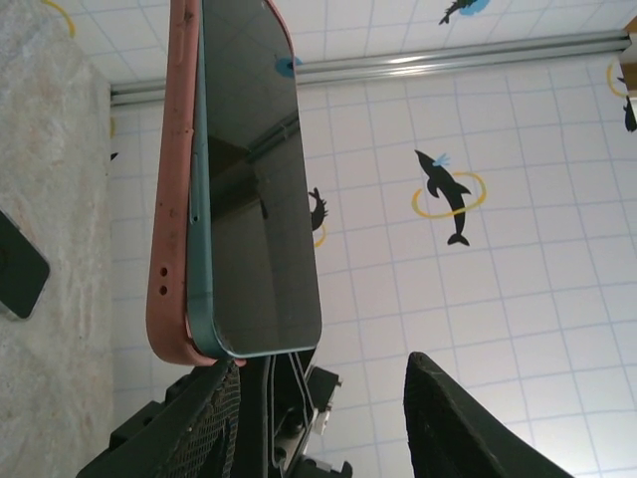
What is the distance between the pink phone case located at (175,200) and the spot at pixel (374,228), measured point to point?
Approximately 57.7 centimetres
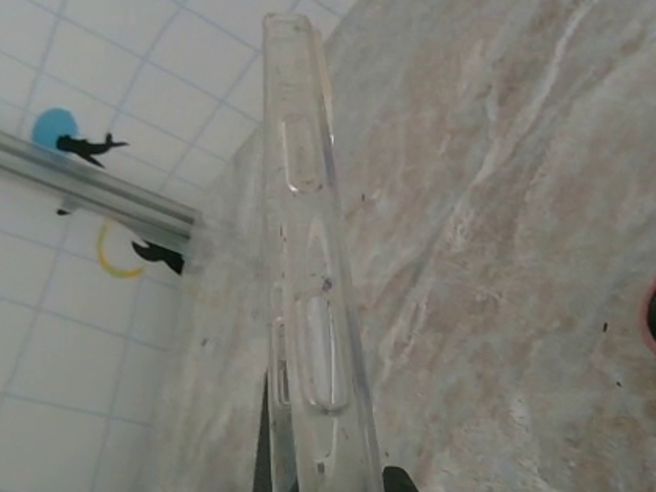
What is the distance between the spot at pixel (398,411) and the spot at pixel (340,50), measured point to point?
Approximately 30.9 centimetres
